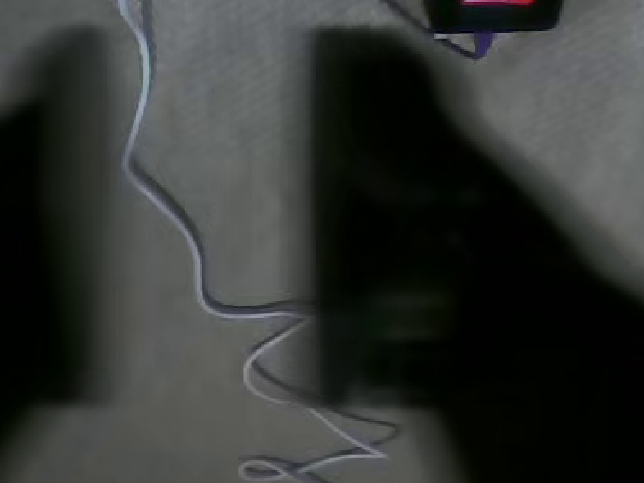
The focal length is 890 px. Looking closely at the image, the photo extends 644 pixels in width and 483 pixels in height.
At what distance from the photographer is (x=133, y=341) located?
101.7cm

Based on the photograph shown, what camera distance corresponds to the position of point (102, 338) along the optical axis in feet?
3.326

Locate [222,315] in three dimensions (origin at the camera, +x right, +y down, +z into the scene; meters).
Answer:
(-0.113, 0.079, 0.996)

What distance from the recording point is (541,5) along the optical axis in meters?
0.652

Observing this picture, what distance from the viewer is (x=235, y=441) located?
1161mm

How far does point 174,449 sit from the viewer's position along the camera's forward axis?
1.168m

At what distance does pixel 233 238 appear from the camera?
35.98 inches

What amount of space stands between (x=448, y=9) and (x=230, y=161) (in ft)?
0.917

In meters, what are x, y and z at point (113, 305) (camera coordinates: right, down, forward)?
(-0.230, 0.069, 0.975)

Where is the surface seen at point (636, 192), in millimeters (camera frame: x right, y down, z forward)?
(321, -54, 959)

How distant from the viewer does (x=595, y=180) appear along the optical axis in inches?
37.26

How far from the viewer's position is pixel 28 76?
0.763 meters

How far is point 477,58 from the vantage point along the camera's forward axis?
0.829 meters

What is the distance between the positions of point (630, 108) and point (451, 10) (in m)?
0.306
